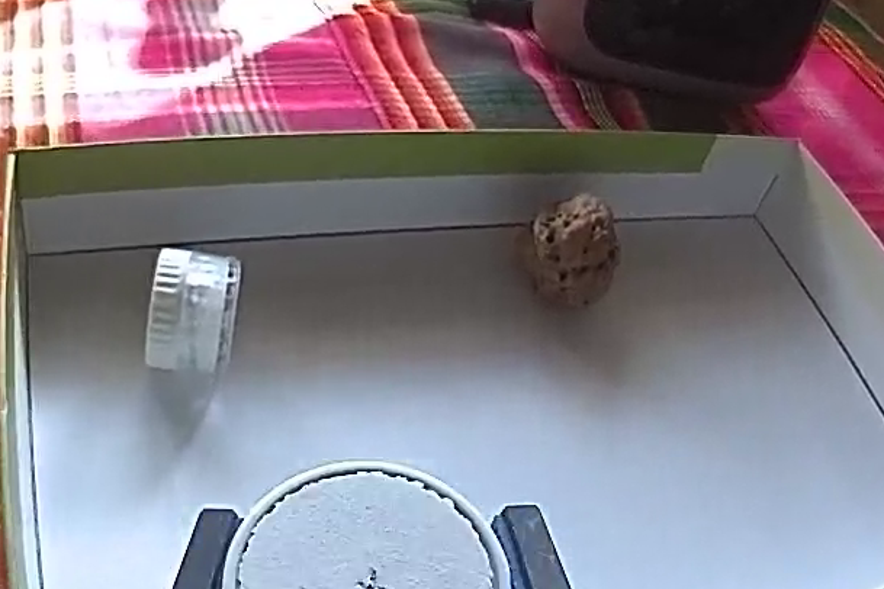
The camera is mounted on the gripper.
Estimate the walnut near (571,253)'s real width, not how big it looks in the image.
2.6 cm.
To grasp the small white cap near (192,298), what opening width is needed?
1.9 cm.
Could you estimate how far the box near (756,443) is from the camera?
22.3 cm.
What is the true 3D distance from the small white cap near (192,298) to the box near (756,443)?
15.1 cm.
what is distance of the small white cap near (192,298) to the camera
19.0 cm.
